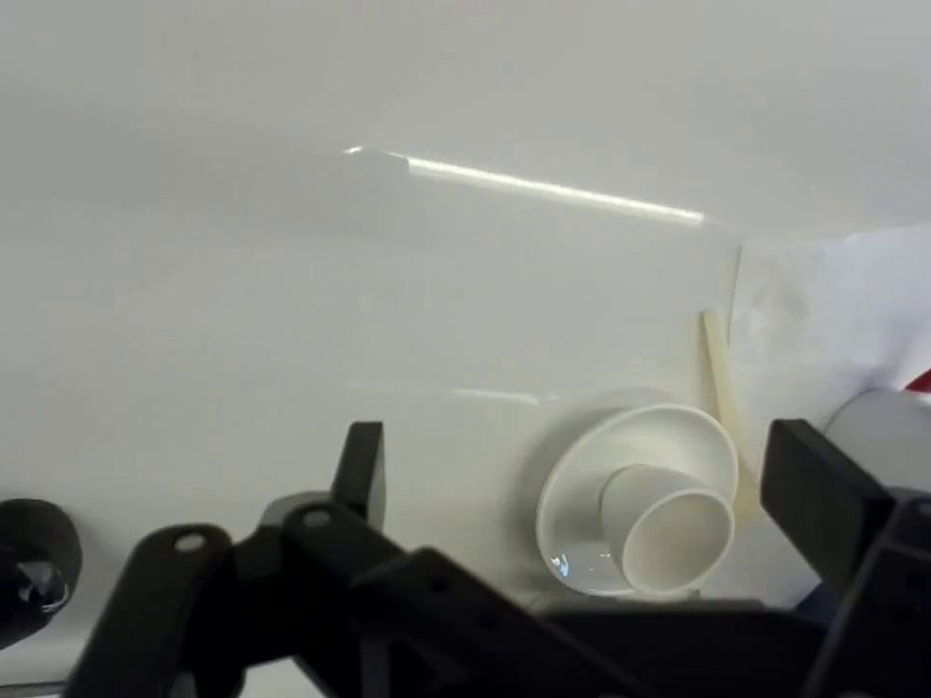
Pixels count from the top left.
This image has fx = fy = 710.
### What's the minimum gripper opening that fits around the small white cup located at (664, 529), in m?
0.066 metres

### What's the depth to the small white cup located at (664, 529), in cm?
34.5 centimetres

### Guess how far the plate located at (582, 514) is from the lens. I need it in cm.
38.4 centimetres

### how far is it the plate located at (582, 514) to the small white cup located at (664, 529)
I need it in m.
0.051 metres

